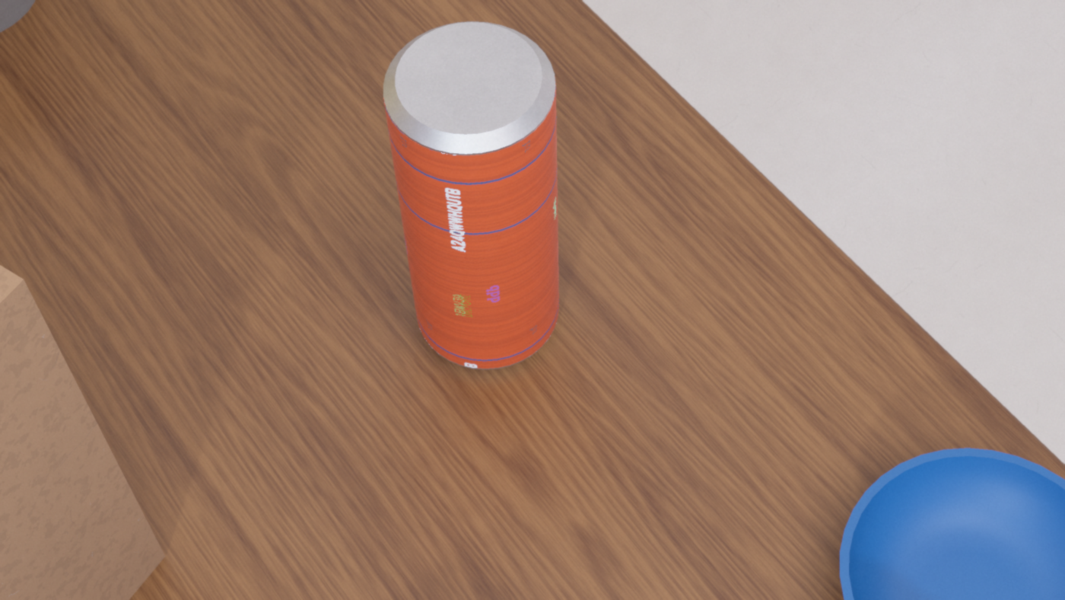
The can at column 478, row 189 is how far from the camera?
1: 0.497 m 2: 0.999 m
1
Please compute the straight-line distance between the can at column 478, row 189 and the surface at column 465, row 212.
0.013 m
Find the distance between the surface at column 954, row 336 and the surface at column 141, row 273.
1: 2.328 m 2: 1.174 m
2
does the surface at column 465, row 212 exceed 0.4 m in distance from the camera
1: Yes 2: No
1
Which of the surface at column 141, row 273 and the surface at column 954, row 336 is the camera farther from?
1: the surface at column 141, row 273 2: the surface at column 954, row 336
2
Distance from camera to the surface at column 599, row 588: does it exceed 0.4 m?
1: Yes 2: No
1
